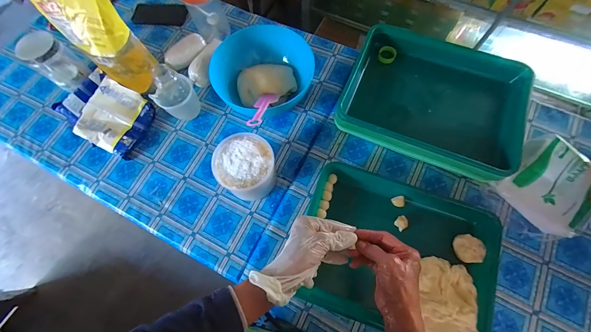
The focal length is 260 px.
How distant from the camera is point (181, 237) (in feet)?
1.894

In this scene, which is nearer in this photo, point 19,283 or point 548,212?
point 548,212

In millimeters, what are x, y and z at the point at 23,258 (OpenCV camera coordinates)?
(-1280, 438, 1210)

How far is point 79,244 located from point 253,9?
147.7 centimetres

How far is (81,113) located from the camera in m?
0.616

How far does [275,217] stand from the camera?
55.8 centimetres

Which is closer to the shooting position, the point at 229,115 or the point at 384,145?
the point at 384,145

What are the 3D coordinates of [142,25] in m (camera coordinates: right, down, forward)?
(-0.478, -0.437, 0.801)

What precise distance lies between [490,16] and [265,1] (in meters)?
1.023

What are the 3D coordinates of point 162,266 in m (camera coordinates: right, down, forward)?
(-0.598, 0.451, 1.154)

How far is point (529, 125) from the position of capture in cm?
59.6

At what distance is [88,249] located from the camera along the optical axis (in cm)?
123.9

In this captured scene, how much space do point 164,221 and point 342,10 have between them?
1.297 metres

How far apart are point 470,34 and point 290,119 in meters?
1.147

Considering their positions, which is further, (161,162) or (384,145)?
(161,162)

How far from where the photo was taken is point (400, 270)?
0.333m

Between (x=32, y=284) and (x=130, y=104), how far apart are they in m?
1.164

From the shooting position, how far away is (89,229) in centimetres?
122.2

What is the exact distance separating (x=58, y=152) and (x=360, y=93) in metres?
0.764

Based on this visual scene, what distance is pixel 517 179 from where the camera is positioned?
0.511m

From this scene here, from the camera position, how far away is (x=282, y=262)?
34.2 cm
